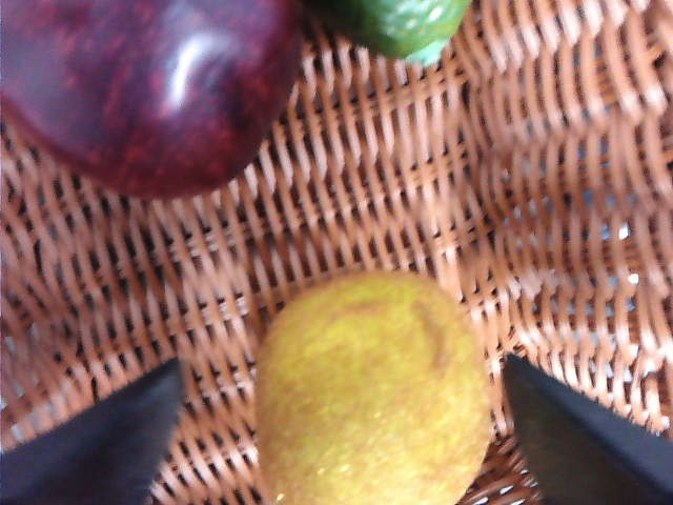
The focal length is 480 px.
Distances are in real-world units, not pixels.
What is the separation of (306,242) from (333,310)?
1.65 inches

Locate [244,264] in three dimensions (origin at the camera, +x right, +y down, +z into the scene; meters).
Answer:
(-0.031, 0.004, 0.148)

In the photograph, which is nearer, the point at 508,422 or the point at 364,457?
the point at 364,457

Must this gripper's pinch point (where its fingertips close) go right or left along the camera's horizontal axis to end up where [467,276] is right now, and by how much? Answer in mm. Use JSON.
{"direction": "right", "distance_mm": 40}

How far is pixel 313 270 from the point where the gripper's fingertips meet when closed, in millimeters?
39

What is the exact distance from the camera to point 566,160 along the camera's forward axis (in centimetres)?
12.0

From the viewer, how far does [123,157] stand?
89 millimetres

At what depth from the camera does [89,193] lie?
13.9 centimetres

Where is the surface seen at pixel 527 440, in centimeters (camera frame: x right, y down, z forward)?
(4.1, 4.2, 10.8)

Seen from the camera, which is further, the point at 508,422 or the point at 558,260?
the point at 508,422

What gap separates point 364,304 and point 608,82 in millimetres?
73

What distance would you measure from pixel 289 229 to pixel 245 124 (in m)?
0.053

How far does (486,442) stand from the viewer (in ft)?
0.400

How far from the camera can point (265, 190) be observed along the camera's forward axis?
145 millimetres

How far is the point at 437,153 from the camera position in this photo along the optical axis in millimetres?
150

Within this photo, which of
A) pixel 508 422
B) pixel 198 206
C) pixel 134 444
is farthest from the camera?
pixel 508 422

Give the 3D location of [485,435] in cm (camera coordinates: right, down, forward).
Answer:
(3.5, 4.6, 12.0)

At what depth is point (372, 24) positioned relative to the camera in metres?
0.106

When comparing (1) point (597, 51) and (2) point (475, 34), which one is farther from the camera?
(2) point (475, 34)

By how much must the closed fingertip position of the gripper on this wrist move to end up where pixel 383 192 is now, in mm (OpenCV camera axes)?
(11, -49, 28)

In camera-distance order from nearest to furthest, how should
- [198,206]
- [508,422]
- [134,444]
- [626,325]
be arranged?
[134,444] < [626,325] < [198,206] < [508,422]

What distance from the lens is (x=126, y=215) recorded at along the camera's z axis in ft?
0.463

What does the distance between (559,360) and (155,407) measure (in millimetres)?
115

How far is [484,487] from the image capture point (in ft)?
0.506

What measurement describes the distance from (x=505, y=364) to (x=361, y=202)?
0.209 feet

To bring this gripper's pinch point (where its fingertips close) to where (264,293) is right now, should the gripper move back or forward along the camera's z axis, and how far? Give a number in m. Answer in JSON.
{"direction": "forward", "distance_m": 0.028}

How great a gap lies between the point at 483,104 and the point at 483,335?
74 millimetres
